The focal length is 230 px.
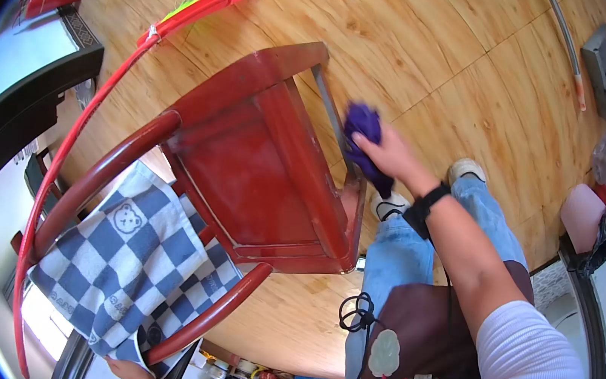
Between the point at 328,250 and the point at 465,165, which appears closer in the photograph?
the point at 328,250

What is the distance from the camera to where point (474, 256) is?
0.233m

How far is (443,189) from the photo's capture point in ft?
1.007

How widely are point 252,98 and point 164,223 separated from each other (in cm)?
25.4

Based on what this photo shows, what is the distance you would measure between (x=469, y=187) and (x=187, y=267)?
2.070 feet

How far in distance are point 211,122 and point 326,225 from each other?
223 mm

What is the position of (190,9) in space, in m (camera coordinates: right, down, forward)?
(-0.266, -0.409, 0.363)

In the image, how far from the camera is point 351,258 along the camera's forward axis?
0.376 m

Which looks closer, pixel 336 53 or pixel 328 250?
pixel 328 250

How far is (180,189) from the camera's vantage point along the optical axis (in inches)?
15.09

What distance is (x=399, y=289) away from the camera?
387 millimetres

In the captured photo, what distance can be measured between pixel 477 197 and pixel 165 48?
0.959 metres

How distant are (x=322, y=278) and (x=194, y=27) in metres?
1.069

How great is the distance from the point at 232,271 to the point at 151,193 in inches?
13.86

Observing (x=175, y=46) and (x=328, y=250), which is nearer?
(x=328, y=250)

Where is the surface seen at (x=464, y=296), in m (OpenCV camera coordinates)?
(0.218, 0.148, 0.234)

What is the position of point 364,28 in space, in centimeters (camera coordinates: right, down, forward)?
(13.1, -35.9, 41.3)

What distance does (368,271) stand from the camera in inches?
19.87

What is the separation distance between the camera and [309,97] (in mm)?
551

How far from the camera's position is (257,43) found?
494 millimetres

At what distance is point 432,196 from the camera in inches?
11.86
